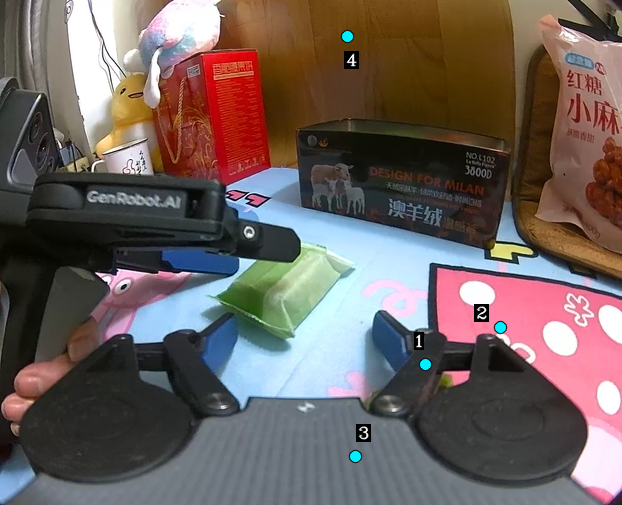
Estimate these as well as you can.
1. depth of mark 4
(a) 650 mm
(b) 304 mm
b
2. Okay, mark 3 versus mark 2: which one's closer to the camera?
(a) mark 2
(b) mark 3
b
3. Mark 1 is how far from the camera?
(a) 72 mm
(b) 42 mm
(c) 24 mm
a
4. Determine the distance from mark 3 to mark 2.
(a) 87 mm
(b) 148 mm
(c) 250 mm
b
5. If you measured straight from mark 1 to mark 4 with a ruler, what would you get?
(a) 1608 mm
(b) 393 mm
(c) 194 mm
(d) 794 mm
b
